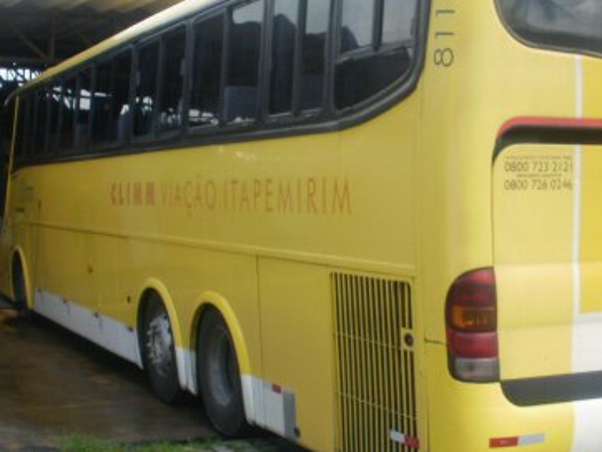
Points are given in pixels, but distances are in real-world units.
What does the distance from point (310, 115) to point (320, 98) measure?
0.14 m

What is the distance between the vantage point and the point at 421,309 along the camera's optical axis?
4902 mm

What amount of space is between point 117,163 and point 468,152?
17.8 feet

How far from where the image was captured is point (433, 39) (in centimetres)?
484

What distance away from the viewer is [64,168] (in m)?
11.5

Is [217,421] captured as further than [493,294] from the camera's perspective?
Yes

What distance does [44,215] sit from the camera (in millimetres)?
12541

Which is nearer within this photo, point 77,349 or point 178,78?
point 178,78

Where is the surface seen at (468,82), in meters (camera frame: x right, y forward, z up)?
(0.76, 4.69, 0.65)

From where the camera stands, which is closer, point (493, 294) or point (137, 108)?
point (493, 294)

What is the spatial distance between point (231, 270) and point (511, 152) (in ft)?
8.94

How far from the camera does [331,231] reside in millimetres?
5663

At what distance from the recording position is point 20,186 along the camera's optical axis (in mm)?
13739

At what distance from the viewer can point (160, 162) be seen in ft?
27.5

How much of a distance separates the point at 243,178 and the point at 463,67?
2.39 metres

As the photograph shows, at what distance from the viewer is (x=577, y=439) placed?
493 centimetres

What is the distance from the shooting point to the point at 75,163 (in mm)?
11039

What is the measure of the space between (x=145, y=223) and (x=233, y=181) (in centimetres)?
201

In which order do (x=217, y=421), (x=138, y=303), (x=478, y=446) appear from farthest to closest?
(x=138, y=303) > (x=217, y=421) > (x=478, y=446)

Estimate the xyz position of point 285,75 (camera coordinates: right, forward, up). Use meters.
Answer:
(-0.09, 6.25, 0.90)

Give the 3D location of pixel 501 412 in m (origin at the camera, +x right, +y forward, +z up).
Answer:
(0.91, 4.75, -0.85)

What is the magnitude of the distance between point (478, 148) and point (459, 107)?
0.68 ft

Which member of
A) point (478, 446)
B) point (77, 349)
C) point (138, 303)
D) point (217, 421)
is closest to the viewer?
point (478, 446)
